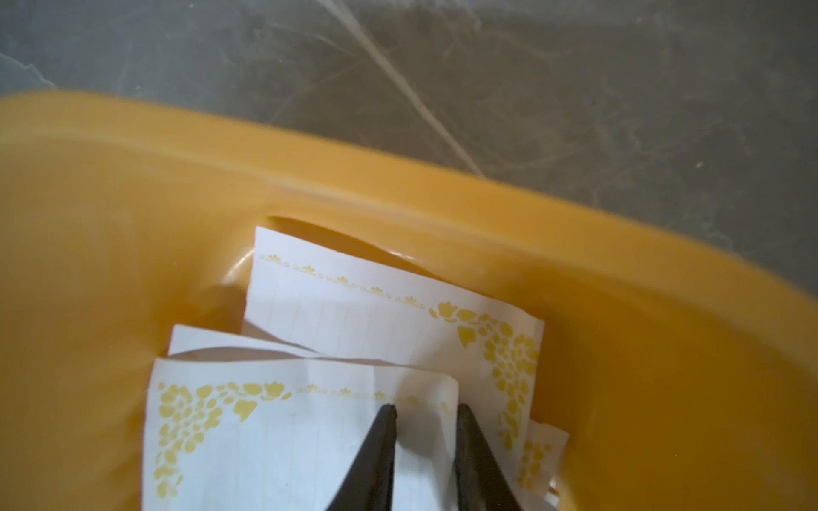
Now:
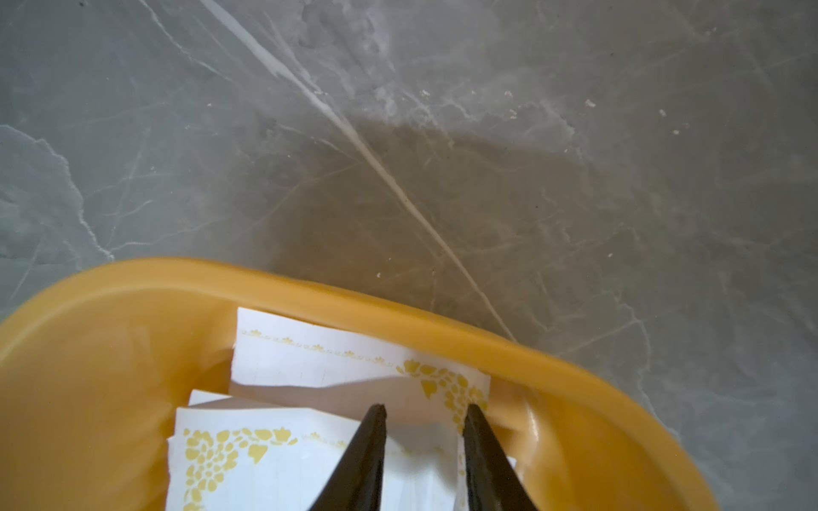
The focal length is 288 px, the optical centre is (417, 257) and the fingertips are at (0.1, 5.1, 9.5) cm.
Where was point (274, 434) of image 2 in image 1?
[265, 388]
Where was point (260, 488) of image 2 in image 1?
[246, 449]
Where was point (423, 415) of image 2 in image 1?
[456, 365]
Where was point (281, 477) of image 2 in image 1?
[272, 436]
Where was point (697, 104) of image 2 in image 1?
out of view
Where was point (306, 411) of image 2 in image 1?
[303, 363]
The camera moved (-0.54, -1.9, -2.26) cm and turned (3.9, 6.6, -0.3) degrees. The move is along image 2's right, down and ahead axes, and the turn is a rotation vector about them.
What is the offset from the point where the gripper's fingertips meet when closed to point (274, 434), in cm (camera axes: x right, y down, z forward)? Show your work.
Same point in image 1: (265, 388)
Lens distortion: small
Without the rotation = (265, 388) rotated by (-3.9, -6.6, 0.3) degrees = (212, 422)
Shift in x = 212 - 274 = -62 px
Pixels from centre = 212 - 417 = -205 px
Depth = (focal length * move right - pixels from centre * move ahead) / shift = (288 * (-0.54) - (-205) * (-2.26)) / (-62) = (-155.52 - 463.3) / (-62) = -618.82 / (-62) = 10.0 cm
Right of the camera ~ -5.0 cm
Down from the camera ~ 5.7 cm
Offset = (right, down, depth) - fingertips = (-5.0, 5.7, 10.0) - (0.1, 5.1, 9.5) = (-5.1, 0.6, 0.5) cm
Would the fingertips close on that exact spot? no
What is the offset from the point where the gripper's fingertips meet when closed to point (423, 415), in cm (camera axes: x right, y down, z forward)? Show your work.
Same point in image 1: (456, 365)
Lens distortion: small, but non-square pixels can throw off triangulation
Estimated depth ~ 10.4 cm
Right of the camera ~ 0.2 cm
Down from the camera ~ 5.3 cm
Offset = (right, down, depth) - fingertips = (0.2, 5.3, 10.4) - (0.1, 5.1, 9.5) = (0.1, 0.2, 0.9) cm
Would the fingertips close on that exact spot? maybe
